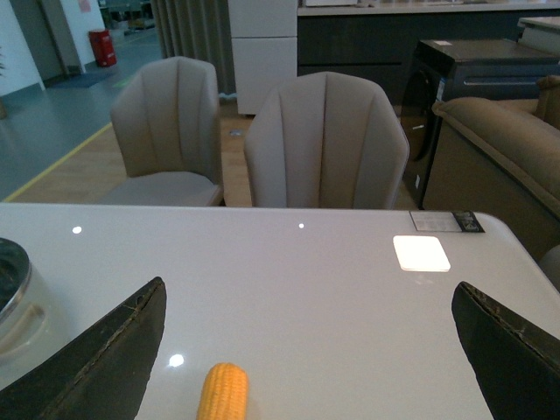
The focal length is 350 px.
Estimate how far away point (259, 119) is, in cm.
99.5
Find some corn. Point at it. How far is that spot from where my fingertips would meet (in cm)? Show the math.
Where the fingertips would meet: pixel (307, 292), depth ~ 10.0 cm
Corn: pixel (224, 392), depth ~ 37.2 cm
Ahead = object depth - fingertip depth = 37.2 - 10.0 = 27.2 cm
Right of the fingertips ~ -6.8 cm
Down from the fingertips ~ 16.9 cm
Straight-line distance = sqrt(ahead**2 + right**2 + down**2) = sqrt(27.2**2 + (-6.8)**2 + 16.9**2) = 32.7 cm
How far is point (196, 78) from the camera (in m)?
1.246
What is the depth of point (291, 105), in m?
1.004
